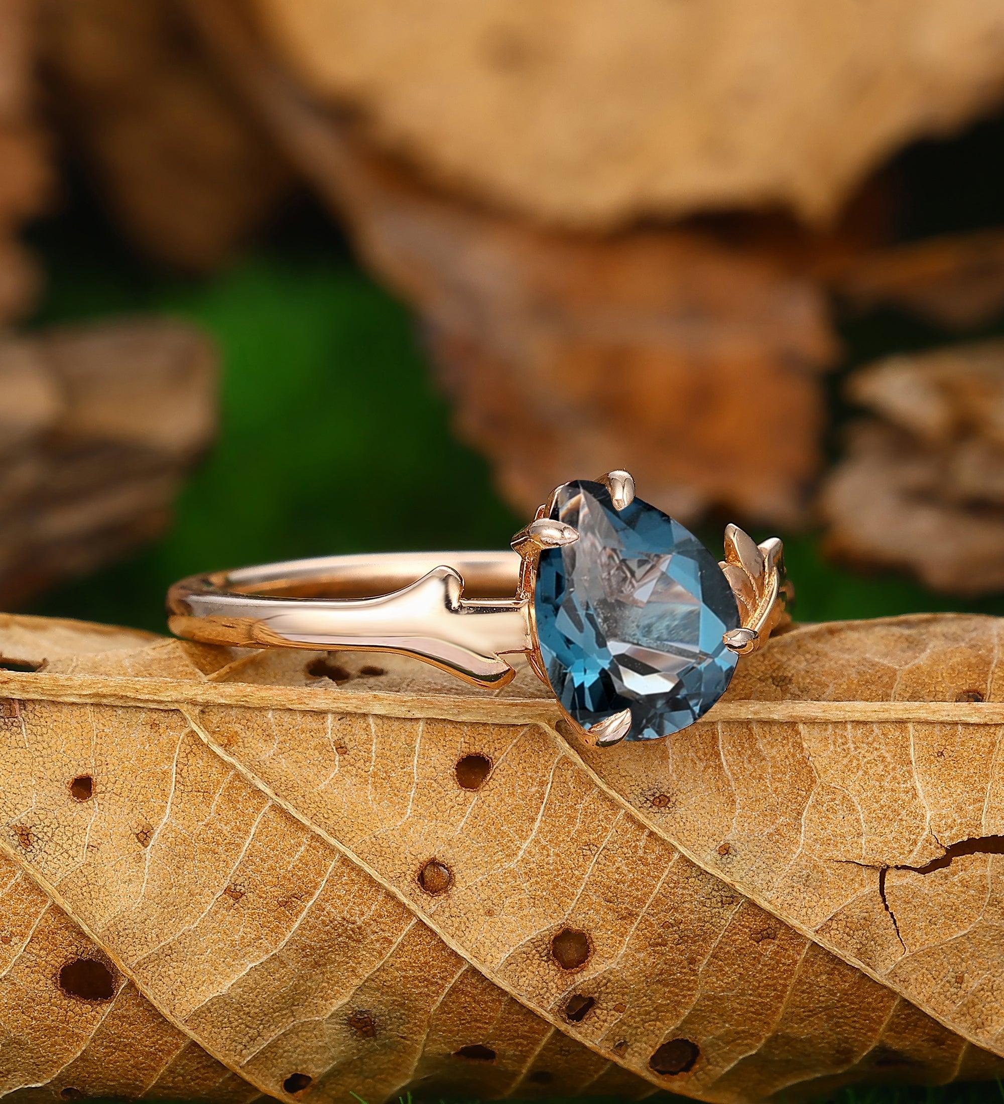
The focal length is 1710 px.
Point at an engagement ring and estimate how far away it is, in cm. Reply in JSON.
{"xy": [530, 604], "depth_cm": 5.4}
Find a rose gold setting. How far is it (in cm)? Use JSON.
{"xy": [442, 603], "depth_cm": 5.5}
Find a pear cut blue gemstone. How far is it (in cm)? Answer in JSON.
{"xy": [633, 615], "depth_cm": 5.4}
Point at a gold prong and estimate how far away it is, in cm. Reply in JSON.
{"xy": [544, 534], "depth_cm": 5.4}
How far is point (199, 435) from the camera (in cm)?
8.2
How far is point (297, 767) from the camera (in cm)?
5.0
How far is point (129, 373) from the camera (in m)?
0.08
